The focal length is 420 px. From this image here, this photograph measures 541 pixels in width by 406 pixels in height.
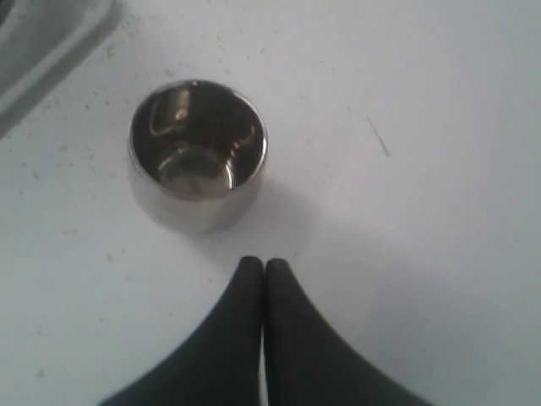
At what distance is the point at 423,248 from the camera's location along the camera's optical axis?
30.5 cm

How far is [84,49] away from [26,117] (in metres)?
0.07

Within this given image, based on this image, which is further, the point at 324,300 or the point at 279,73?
the point at 279,73

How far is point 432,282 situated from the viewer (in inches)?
11.67

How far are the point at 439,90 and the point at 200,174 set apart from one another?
0.736 ft

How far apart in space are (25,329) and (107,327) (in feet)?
0.14

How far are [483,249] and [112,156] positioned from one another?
27.5cm

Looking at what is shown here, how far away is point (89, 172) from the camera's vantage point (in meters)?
0.27

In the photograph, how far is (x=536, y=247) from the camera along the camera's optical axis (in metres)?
0.32

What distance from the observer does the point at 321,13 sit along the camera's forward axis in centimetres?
36.6

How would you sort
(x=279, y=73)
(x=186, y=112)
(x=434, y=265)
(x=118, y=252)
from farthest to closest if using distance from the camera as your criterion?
(x=279, y=73) > (x=434, y=265) > (x=118, y=252) > (x=186, y=112)

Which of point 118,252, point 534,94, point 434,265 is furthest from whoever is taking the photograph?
point 534,94

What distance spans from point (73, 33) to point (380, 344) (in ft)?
0.98

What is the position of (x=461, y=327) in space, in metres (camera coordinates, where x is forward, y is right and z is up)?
(0.289, 0.132, -0.098)

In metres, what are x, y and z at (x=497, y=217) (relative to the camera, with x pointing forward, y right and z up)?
(0.326, 0.177, -0.025)

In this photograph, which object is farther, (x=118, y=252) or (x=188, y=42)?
(x=188, y=42)

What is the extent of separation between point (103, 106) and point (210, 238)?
11.7 centimetres

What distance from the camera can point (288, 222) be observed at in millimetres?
291

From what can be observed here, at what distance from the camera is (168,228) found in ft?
0.90

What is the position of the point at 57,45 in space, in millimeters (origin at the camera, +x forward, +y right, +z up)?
(295, -149, 98)

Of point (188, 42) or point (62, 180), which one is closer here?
point (62, 180)

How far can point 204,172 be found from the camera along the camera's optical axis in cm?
27.2

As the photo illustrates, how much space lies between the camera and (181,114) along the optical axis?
0.24 metres
